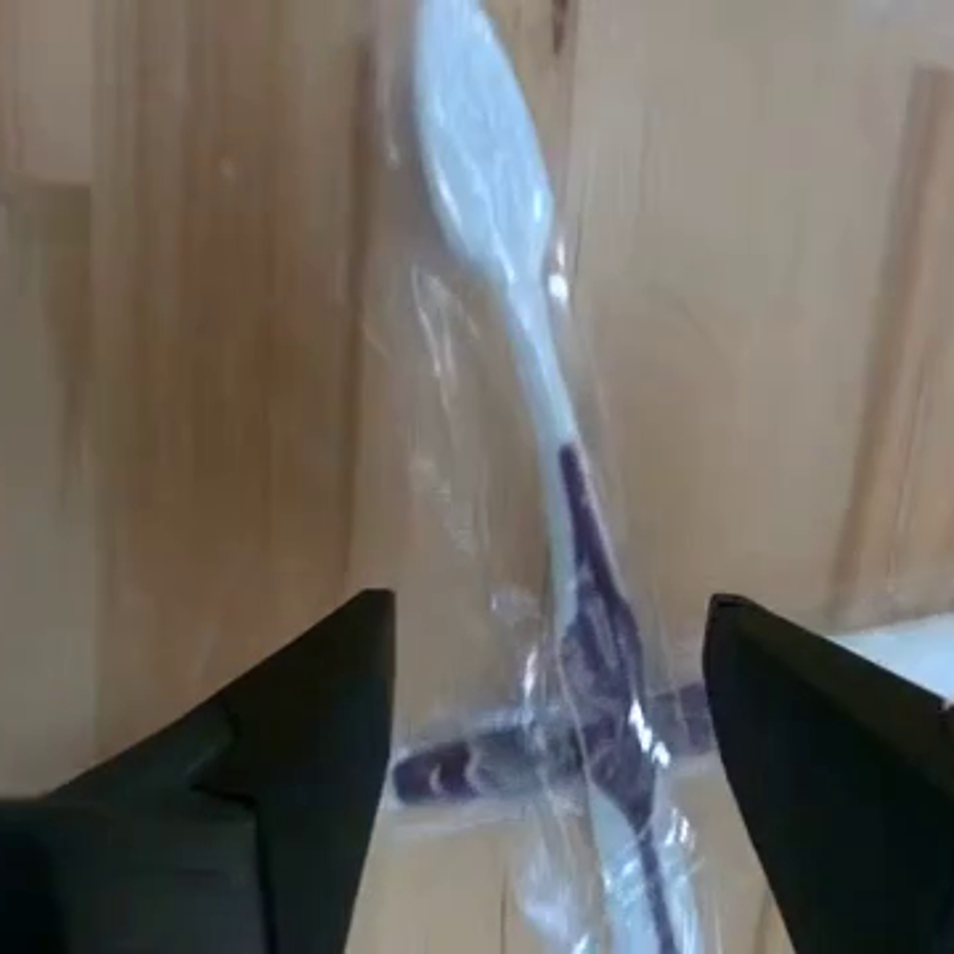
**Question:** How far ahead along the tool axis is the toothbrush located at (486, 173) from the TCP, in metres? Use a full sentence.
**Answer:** The axial distance from the jaws to the toothbrush located at (486, 173) is 0.020 m.

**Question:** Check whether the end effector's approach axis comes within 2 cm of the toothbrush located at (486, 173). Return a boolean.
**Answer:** false

